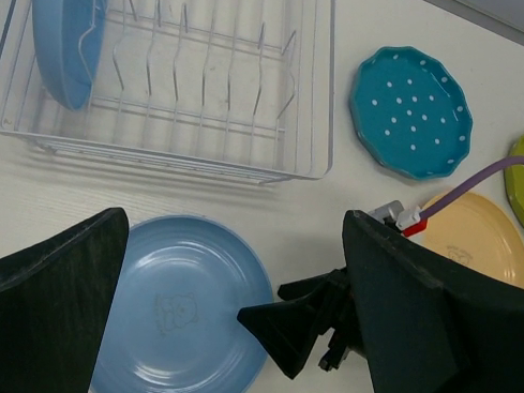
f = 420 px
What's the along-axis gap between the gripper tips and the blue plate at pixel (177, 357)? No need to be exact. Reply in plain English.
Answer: Still 4 cm.
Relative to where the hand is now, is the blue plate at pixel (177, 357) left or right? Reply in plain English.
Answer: left
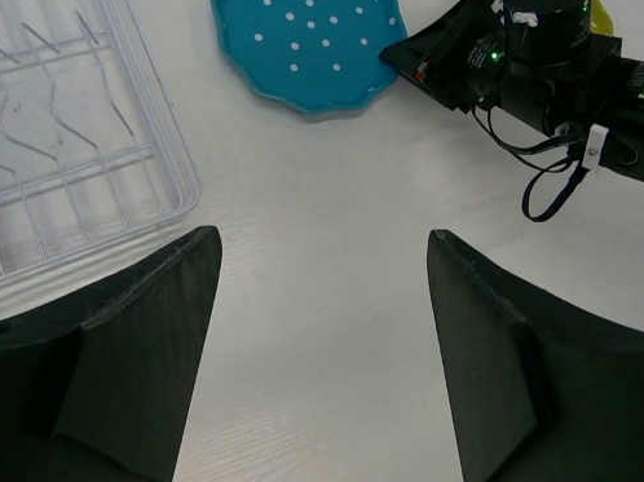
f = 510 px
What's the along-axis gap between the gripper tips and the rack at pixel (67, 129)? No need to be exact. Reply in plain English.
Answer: Still 22 cm.
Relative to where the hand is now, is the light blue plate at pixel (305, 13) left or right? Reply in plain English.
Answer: left
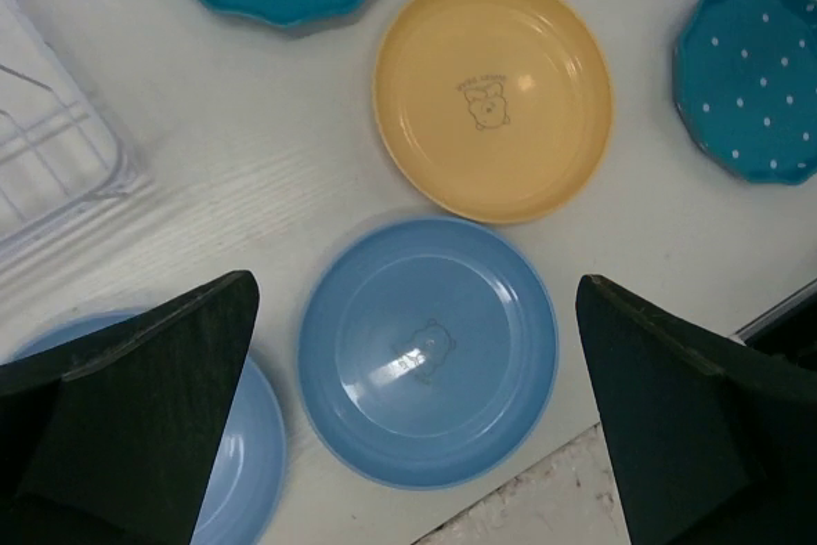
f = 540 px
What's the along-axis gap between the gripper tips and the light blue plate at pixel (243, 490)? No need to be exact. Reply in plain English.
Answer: Still 1 cm.
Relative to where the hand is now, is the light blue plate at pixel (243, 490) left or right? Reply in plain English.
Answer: left
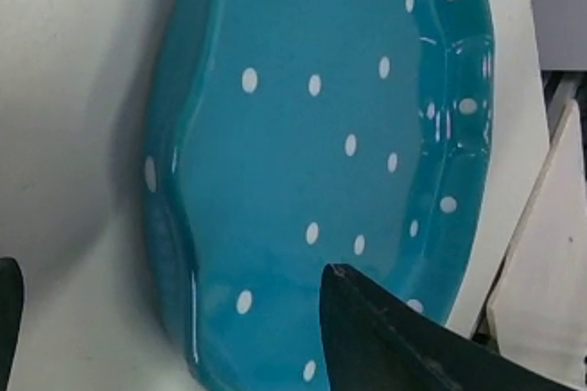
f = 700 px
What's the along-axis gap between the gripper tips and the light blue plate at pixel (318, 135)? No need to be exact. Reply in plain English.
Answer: Still 7 cm.
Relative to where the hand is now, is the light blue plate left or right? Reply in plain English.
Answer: right
